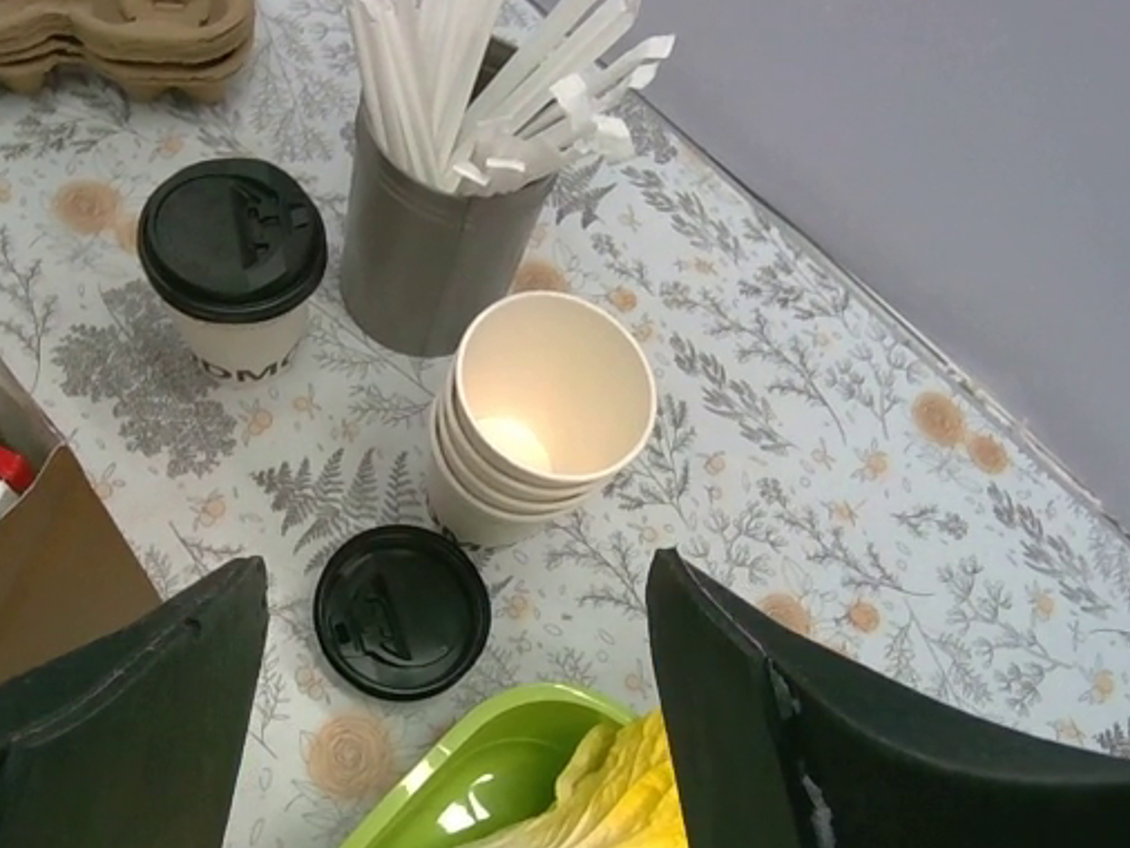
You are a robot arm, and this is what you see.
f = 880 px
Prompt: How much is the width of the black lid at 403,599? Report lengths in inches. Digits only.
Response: 4

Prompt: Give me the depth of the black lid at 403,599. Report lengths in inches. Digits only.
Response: 18

